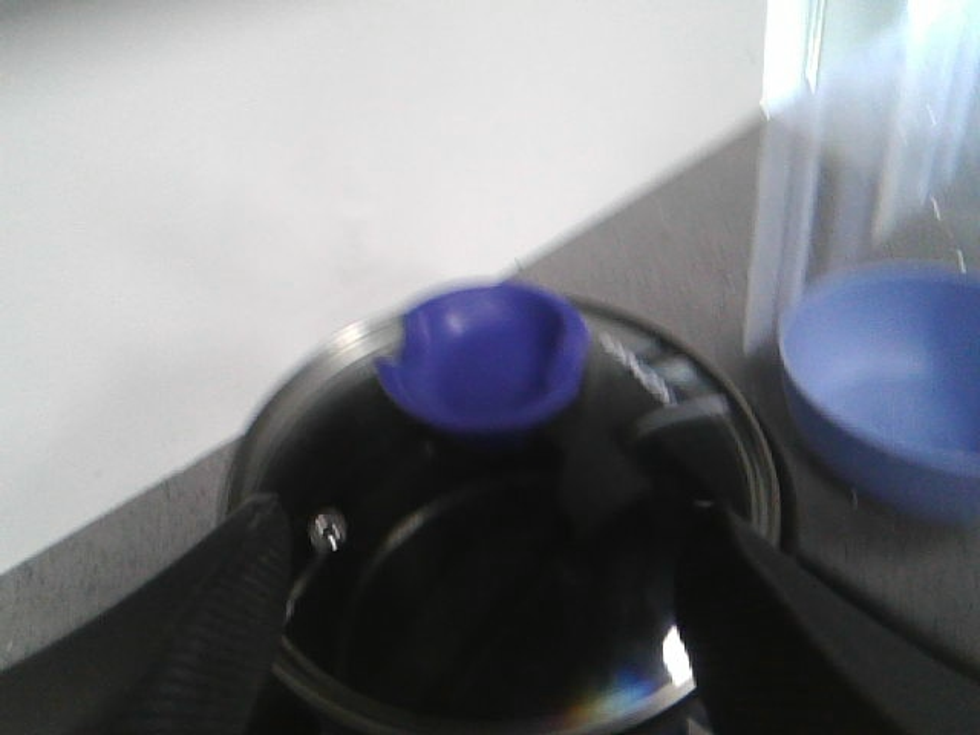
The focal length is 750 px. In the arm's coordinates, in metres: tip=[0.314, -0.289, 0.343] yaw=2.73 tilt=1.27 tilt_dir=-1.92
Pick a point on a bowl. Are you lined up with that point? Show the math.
Bowl: at (881, 385)
Where the gripper would land if lowered straight down: below the image
Gap right in the image ≈ 0.189 m
Gap up in the image ≈ 0.252 m
Image right, in the arm's axes = (cos(yaw), sin(yaw)) = (cos(2.73), sin(2.73)) = (-0.916, 0.400)
Image up, in the arm's axes = (-sin(yaw), cos(yaw)) = (-0.400, -0.916)
Move = gap right × image right + gap up × image up = 0.189 × (-0.916, 0.400) + 0.252 × (-0.400, -0.916) = (-0.274, -0.155) m
Goal = tip + move = (0.314, -0.289) + (-0.274, -0.155) = (0.040, -0.444) m
Length of the move = √((-0.274)² + (-0.155)²) = 0.315 m
Lined up (within 0.02 m)? 0.315 ≥ 0.02, so no
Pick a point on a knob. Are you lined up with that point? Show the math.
Knob: at (483, 360)
Where the gripper would land if lowered straight down: below the image
Gap right in the image ≈ -0.009 m
Gap up in the image ≈ 0.095 m
Image right, in the arm's axes = (cos(yaw), sin(yaw)) = (cos(2.73), sin(2.73)) = (-0.916, 0.400)
Image up, in the arm's axes = (-sin(yaw), cos(yaw)) = (-0.400, -0.916)
Move = gap right × image right + gap up × image up = -0.009 × (-0.916, 0.400) + 0.095 × (-0.400, -0.916) = (-0.030, -0.091) m
Goal = tip + move = (0.314, -0.289) + (-0.030, -0.091) = (0.284, -0.380) m
Length of the move = √((-0.030)² + (-0.091)²) = 0.096 m
Lined up (within 0.02 m)? 0.096 ≥ 0.02, so no
